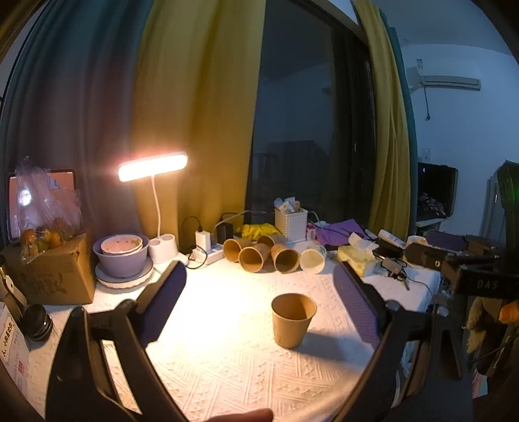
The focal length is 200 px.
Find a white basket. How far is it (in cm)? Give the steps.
Location: (291, 224)
Endpoints: (275, 225), (306, 225)
Size in pixels = 306 - 275 = 31 px
Actual size ≈ 11.8 cm
Distance = focal length × actual size / size in pixels = 200 × 11.8 / 31 = 76.1 cm
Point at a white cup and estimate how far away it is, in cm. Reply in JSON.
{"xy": [312, 260], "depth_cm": 53.7}
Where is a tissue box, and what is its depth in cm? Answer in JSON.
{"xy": [363, 263], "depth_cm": 49.2}
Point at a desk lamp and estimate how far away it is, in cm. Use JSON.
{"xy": [166, 163], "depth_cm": 39.1}
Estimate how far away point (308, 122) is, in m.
1.204
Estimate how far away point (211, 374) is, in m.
0.223
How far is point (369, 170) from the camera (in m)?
1.185
